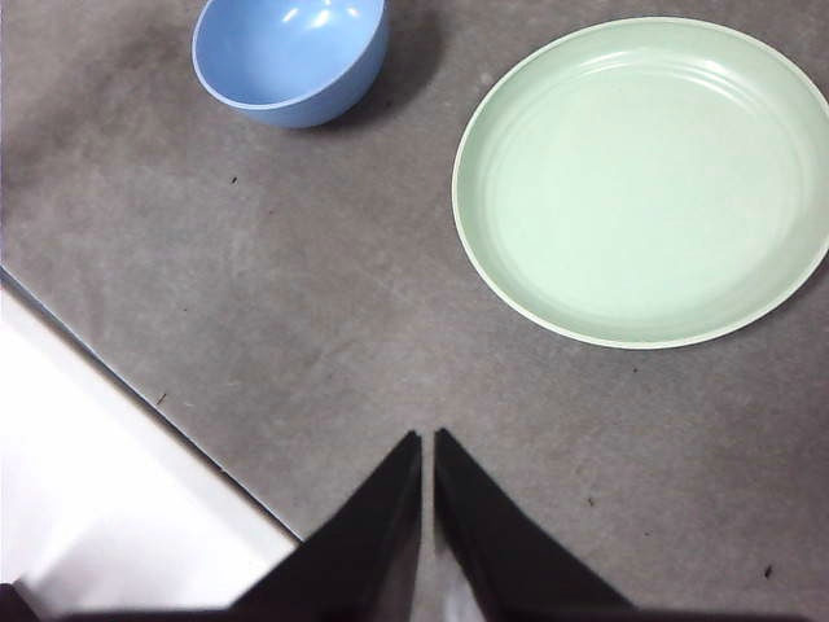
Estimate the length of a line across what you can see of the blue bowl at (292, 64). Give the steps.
Actual size ≈ 12.4 cm
Opposite edges: (193, 63), (381, 63)
Size in the image = 381 - 193 = 188 px
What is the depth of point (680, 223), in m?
0.33
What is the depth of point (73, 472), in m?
0.37
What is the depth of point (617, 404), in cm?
30.4
